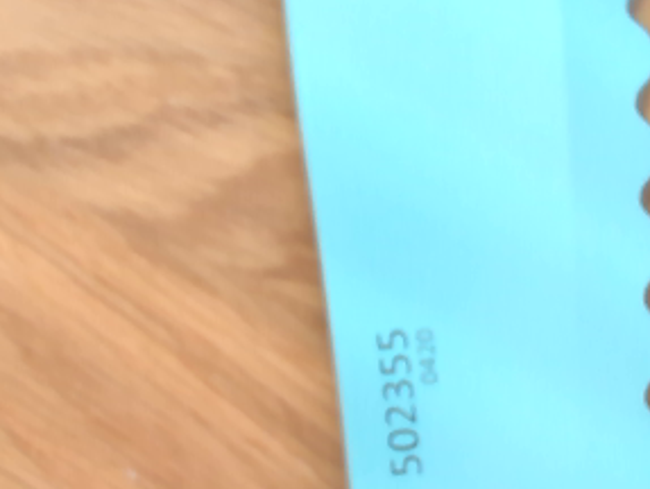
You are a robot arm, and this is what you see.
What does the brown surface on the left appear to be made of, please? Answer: Wood
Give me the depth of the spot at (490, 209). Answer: 14.1cm.
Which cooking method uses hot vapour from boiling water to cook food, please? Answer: Steaming
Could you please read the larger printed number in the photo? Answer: 502355
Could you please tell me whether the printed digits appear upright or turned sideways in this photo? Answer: The printed digits are turned sideways.
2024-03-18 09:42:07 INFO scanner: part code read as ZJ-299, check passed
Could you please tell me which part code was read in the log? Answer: ZJ-299
